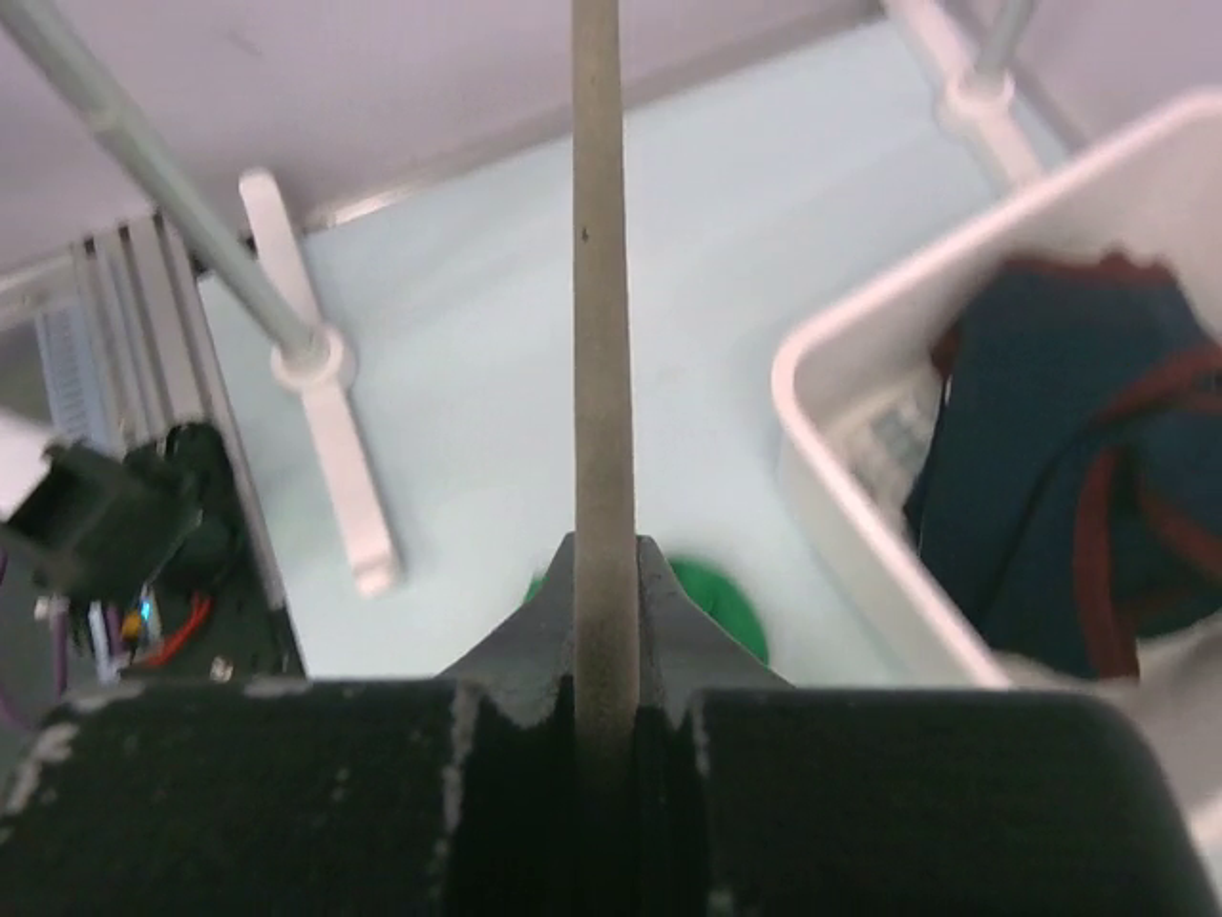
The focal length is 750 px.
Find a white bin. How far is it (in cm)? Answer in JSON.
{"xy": [1142, 195], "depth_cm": 46.7}
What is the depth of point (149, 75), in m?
0.528
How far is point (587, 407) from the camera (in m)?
0.092
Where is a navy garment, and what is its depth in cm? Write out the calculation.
Position in the image: (1062, 511)
Edges: (1063, 264), (1063, 671)
Apparent span = 671 - 264 = 407 px
Physical span ≈ 22.0 cm
Distance = focal length × physical span / apparent span = 750 × 22.0 / 407 = 40.5 cm
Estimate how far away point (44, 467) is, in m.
0.390
